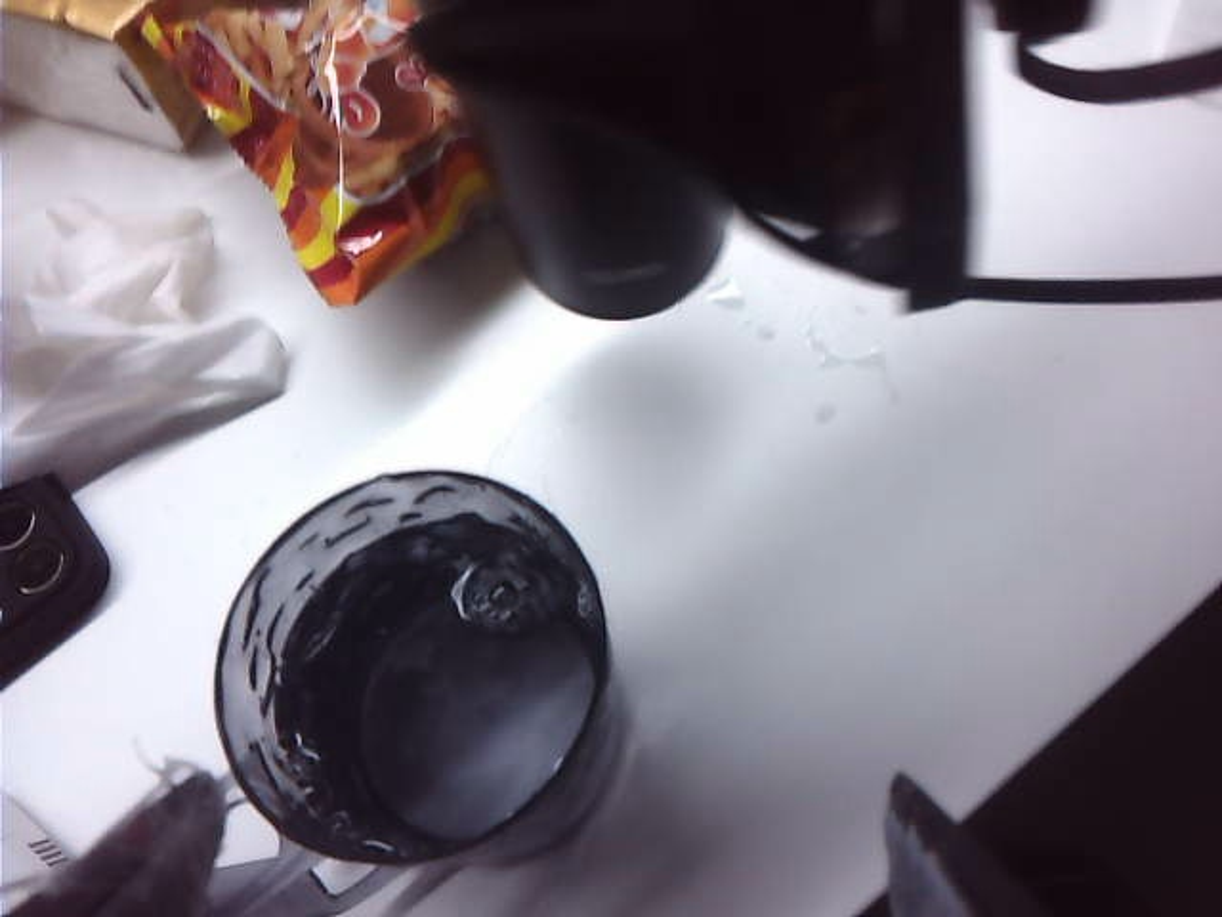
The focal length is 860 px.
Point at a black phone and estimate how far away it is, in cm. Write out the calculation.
Pixel: (52, 558)
Opposite edges: (54, 476), (54, 646)
Apparent size = 646 − 476 = 170 px
Physical size ≈ 5.6 cm
Distance from the camera = focal length × physical size / apparent size = 860 × 5.6 / 170 = 28.3 cm
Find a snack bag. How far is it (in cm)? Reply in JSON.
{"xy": [319, 94], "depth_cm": 27.4}
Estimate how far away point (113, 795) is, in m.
0.25
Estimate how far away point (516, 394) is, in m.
0.30
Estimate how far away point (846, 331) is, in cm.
30.8
